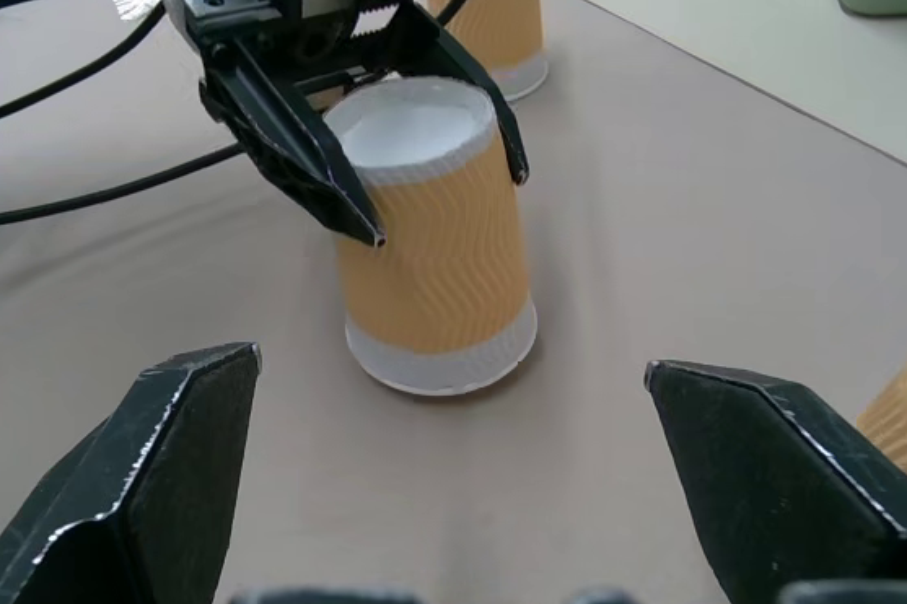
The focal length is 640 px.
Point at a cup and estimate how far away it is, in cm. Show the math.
Position in the image: (440, 310)
Edges: (410, 79), (450, 394)
Size in the image = √((450 - 410)² + (394 - 79)²) = 318 px
True size ≈ 10.6 cm
Depth = focal length × true size / size in the image = 640 × 10.6 / 318 = 21.3 cm
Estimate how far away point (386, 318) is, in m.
0.213
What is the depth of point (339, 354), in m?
0.253
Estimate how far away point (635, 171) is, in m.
0.311
